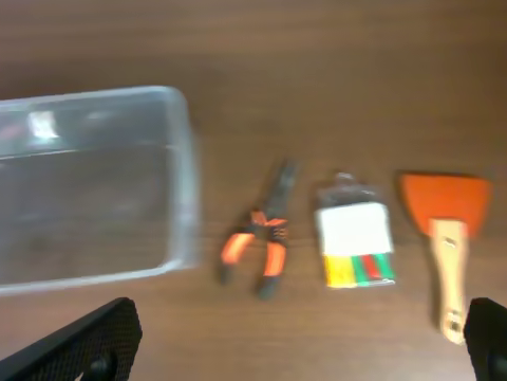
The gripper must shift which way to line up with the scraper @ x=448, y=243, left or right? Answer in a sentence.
In this image, the scraper @ x=448, y=243 sits on the gripper's right.
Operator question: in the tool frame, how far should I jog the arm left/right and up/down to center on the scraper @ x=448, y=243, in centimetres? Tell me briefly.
Go 16.4 centimetres to the right and 14.0 centimetres down.
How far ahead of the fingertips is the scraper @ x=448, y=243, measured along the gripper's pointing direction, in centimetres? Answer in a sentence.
The axial distance from the jaws to the scraper @ x=448, y=243 is 24.7 centimetres.
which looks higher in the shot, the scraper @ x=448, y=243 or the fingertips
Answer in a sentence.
In the shot, the scraper @ x=448, y=243 appears higher than the fingertips.
